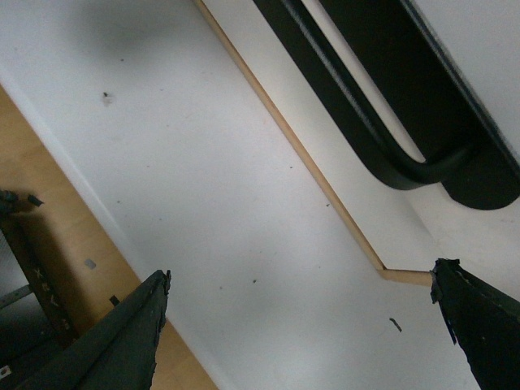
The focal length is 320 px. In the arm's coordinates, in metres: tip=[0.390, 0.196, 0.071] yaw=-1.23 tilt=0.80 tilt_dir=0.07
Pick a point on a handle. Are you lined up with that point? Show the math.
Handle: pixel (288, 16)
Going straight down, the gripper lands at: (214, 274)
Error right in the image ≈ -0.002 m
Error up in the image ≈ 0.088 m
Image right, in the arm's axes = (cos(yaw), sin(yaw)) = (cos(-1.23), sin(-1.23)) = (0.334, -0.942)
Image up, in the arm's axes = (-sin(yaw), cos(yaw)) = (0.942, 0.334)
Move = error right × image right + error up × image up = -0.002 × (0.334, -0.942) + 0.088 × (0.942, 0.334) = (0.082, 0.031) m
New position = tip + move = (0.390, 0.196) + (0.082, 0.031) = (0.472, 0.227) m
Distance to move = √(0.082² + 0.031²) = 0.088 m
Lined up (within 0.02 m)? 0.088 ≥ 0.02, so no
